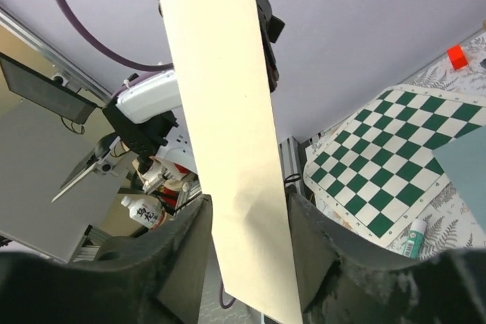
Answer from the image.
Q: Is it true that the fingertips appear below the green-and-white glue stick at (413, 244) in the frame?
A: no
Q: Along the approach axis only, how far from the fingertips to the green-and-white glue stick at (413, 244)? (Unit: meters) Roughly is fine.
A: 0.11 meters
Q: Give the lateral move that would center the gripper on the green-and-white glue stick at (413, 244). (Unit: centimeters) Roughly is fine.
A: right 24 centimeters
